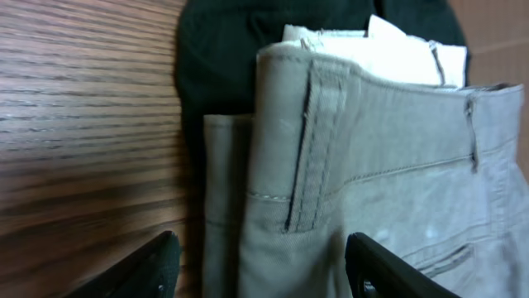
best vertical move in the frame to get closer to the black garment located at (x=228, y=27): up
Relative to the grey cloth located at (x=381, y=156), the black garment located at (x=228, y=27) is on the left in the image.
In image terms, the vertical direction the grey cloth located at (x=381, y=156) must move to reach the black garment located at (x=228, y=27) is up.
